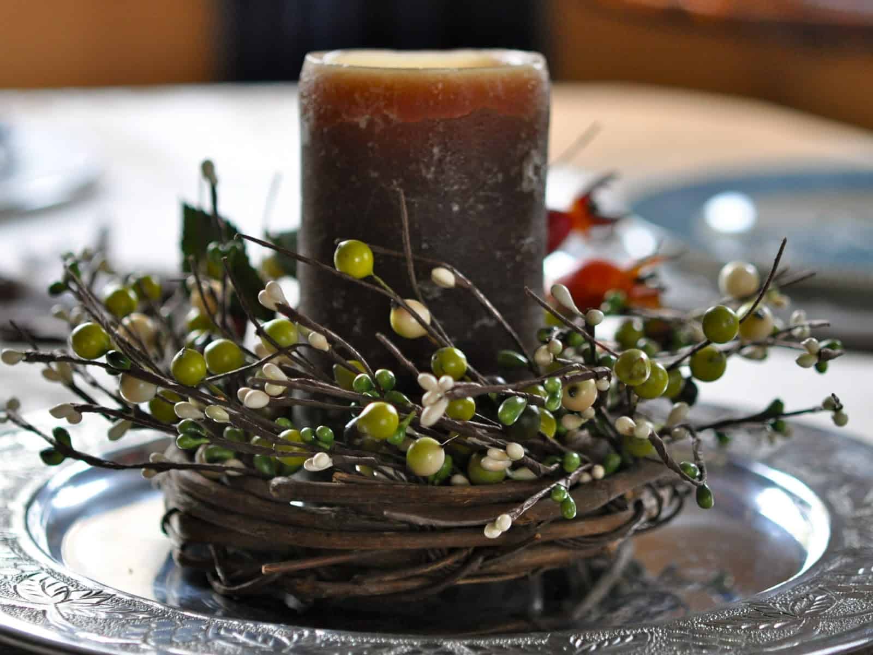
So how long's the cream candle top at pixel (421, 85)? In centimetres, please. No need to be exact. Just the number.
7
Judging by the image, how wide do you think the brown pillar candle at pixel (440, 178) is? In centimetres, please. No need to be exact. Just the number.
7
